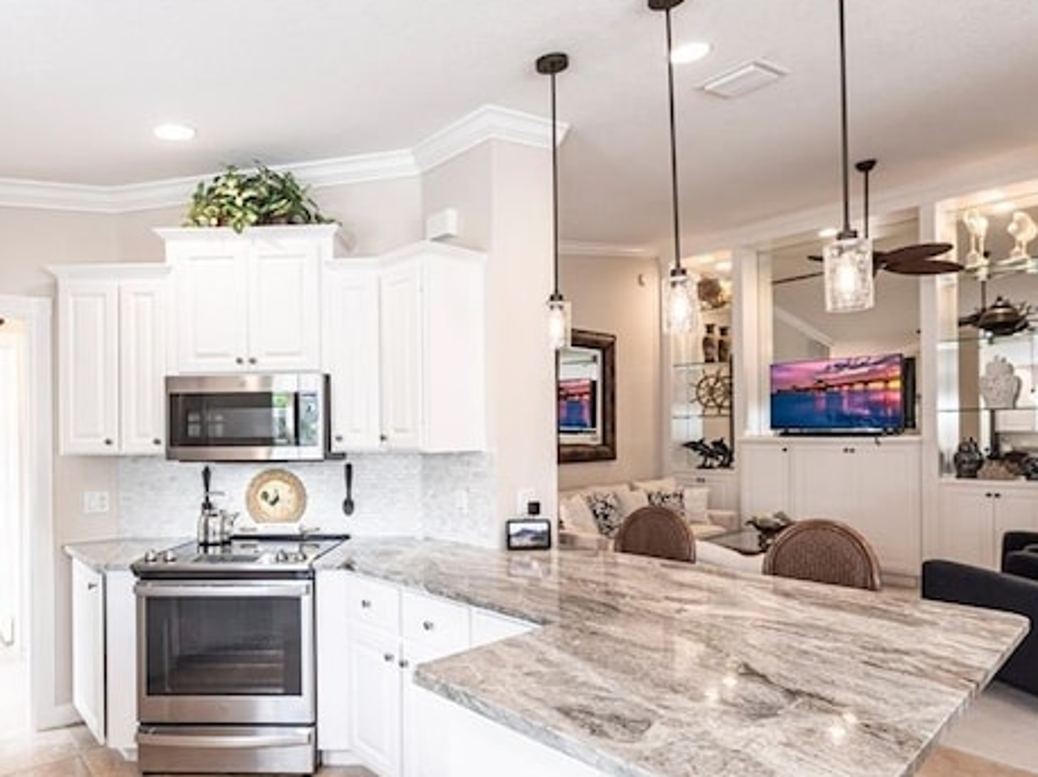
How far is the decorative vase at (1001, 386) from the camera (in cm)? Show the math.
Edges: (1001, 355), (1001, 410)
True size: about 38.1 cm
Size in the image = 410 - 355 = 55 px
Focal length: about 710 px
Distance from the camera = focal length * true size / size in the image = 710 * 38.1 / 55 = 491.8 cm
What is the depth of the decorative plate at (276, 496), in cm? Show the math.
Edges: (244, 496), (307, 496)
True size: about 33.4 cm
Size in the image = 307 - 244 = 63 px
Distance from the camera = focal length * true size / size in the image = 710 * 33.4 / 63 = 376.4 cm
